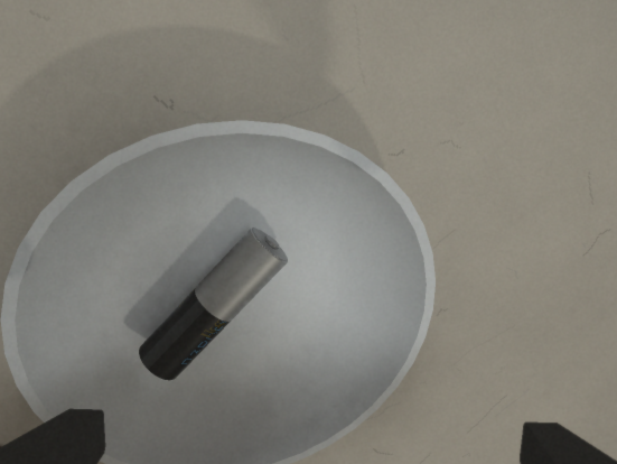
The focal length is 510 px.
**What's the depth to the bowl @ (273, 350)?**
Approximately 17.3 centimeters.

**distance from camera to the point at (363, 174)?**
Approximately 13.3 centimeters.

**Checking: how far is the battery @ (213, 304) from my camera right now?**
Approximately 14.3 centimeters.

